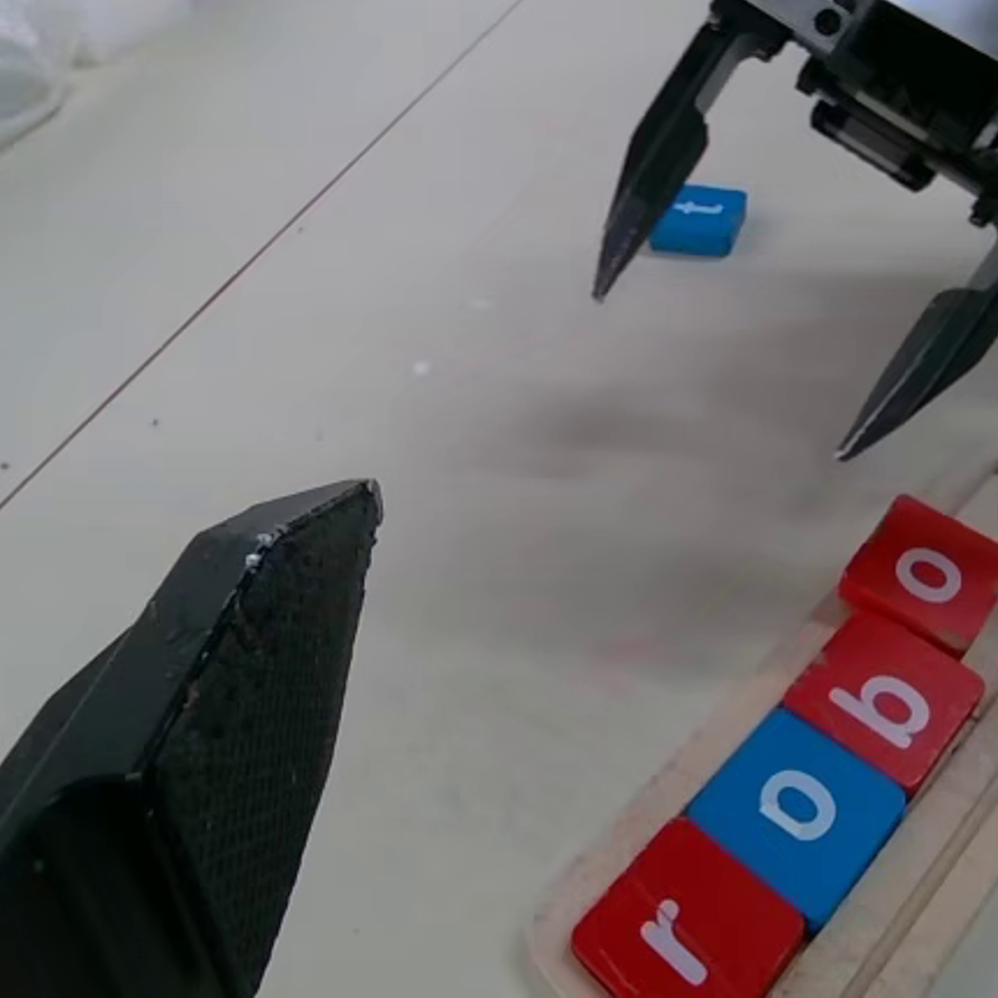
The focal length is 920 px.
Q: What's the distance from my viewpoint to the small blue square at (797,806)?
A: Around 0.176 m.
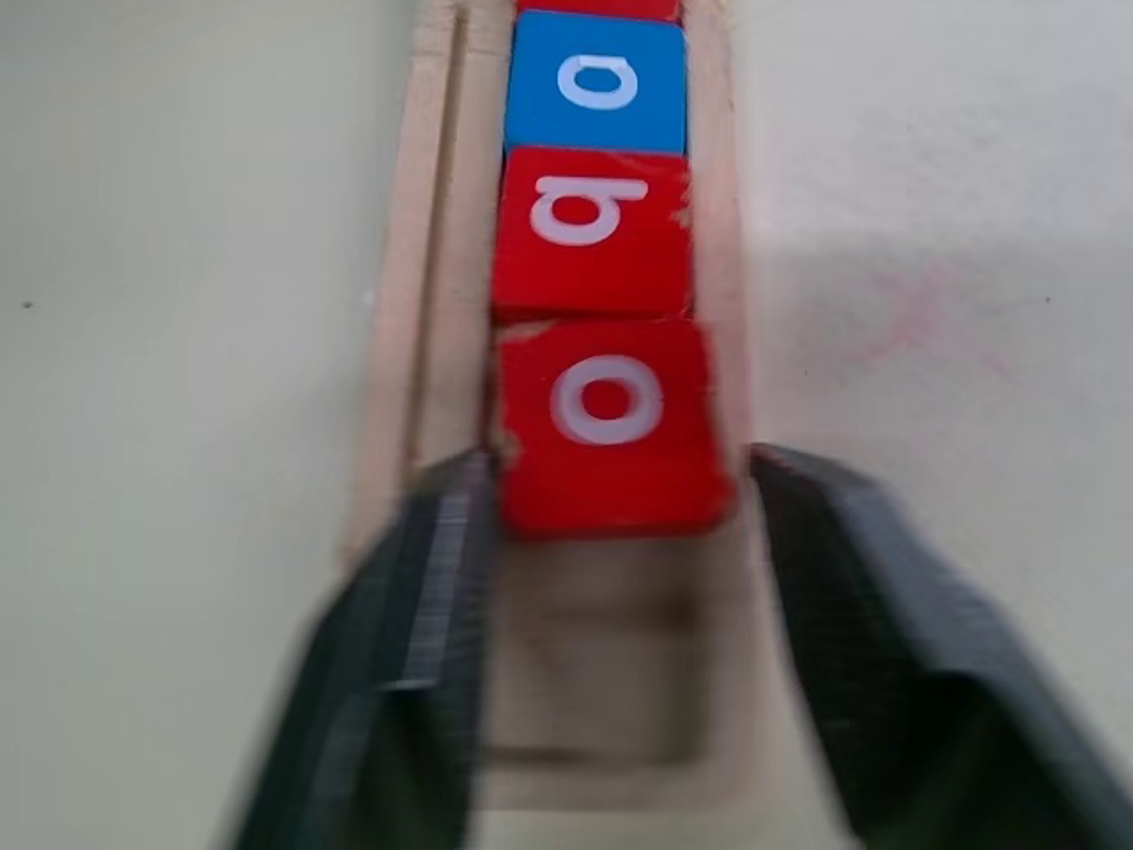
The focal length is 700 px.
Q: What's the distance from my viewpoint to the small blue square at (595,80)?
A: Around 0.123 m.
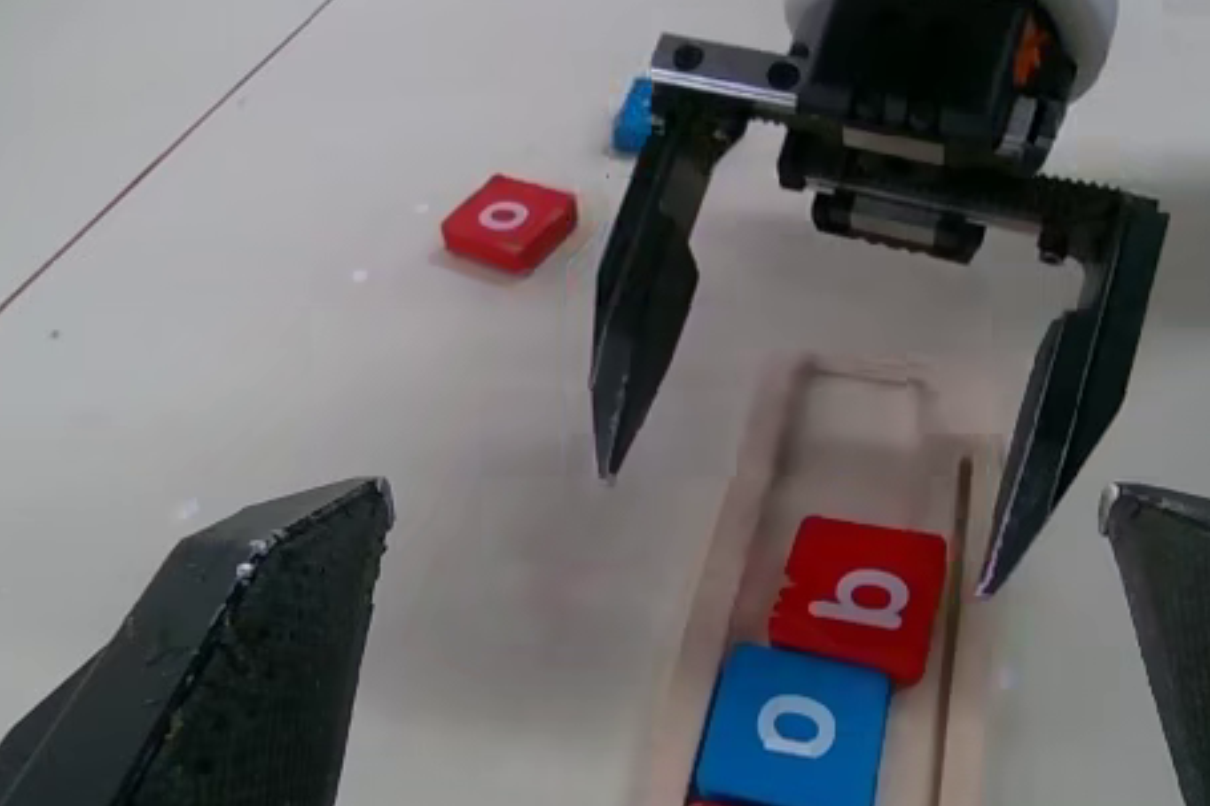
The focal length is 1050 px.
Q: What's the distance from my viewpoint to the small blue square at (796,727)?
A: Around 0.192 m.
